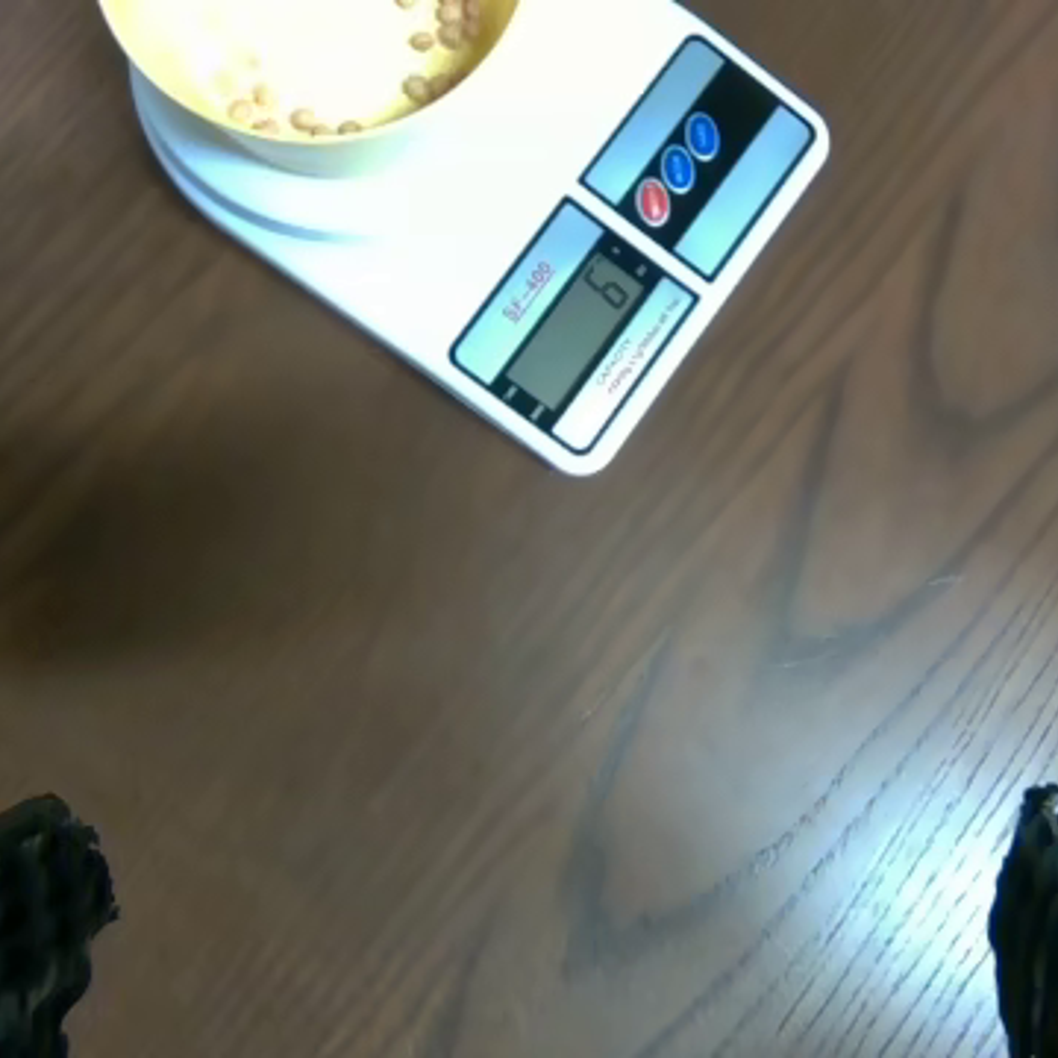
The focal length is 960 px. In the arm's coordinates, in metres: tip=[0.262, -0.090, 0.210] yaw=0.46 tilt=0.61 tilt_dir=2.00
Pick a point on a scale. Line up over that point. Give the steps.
Scale: pixel (533, 251)
Spot straight below the gripper: (541, 735)
Offset right in the picture ≈ -0.005 m
Offset up in the picture ≈ 0.155 m
Picture right, in the arm's axes = (cos(yaw), sin(yaw)) = (cos(0.46), sin(0.46)) = (0.896, 0.444)
Picture up, in the arm's axes = (-sin(yaw), cos(yaw)) = (-0.444, 0.896)
Move = offset right × picture right + offset up × picture up = -0.005 × (0.896, 0.444) + 0.155 × (-0.444, 0.896) = (-0.073, 0.137) m
New position = tip + move = (0.262, -0.090) + (-0.073, 0.137) = (0.189, 0.047) m
Distance to move = √((-0.073)² + 0.137²) = 0.155 m
Lined up to begin with (within 0.02 m)? 0.155 ≥ 0.02, so no
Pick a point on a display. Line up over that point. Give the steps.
Display: pixel (603, 292)
Spot straight below the gripper: (541, 735)
Offset right in the picture ≈ 0.019 m
Offset up in the picture ≈ 0.144 m
Picture right, in the arm's axes = (cos(yaw), sin(yaw)) = (cos(0.46), sin(0.46)) = (0.896, 0.444)
Picture up, in the arm's axes = (-sin(yaw), cos(yaw)) = (-0.444, 0.896)
Move = offset right × picture right + offset up × picture up = 0.019 × (0.896, 0.444) + 0.144 × (-0.444, 0.896) = (-0.047, 0.137) m
New position = tip + move = (0.262, -0.090) + (-0.047, 0.137) = (0.215, 0.047) m
Distance to move = √((-0.047)² + 0.137²) = 0.145 m
Lined up to begin with (within 0.02 m)? 0.145 ≥ 0.02, so no
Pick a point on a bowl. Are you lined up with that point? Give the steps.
Bowl: pixel (324, 77)
Spot straight below the gripper: (541, 735)
Offset right in the picture ≈ -0.069 m
Offset up in the picture ≈ 0.199 m
Picture right, in the arm's axes = (cos(yaw), sin(yaw)) = (cos(0.46), sin(0.46)) = (0.896, 0.444)
Picture up, in the arm's axes = (-sin(yaw), cos(yaw)) = (-0.444, 0.896)
Move = offset right × picture right + offset up × picture up = -0.069 × (0.896, 0.444) + 0.199 × (-0.444, 0.896) = (-0.150, 0.148) m
New position = tip + move = (0.262, -0.090) + (-0.150, 0.148) = (0.112, 0.058) m
Distance to move = √((-0.150)² + 0.148²) = 0.211 m
Lined up (within 0.02 m)? 0.211 ≥ 0.02, so no
